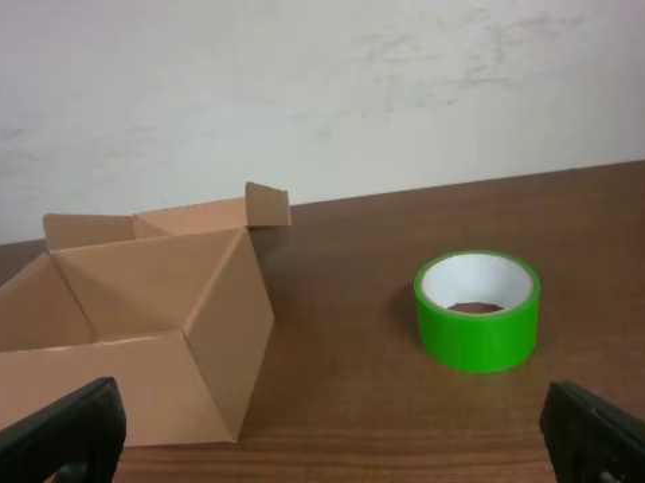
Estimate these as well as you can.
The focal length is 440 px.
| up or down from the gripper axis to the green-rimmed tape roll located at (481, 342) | down |
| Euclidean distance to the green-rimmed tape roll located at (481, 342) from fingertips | 230 mm |
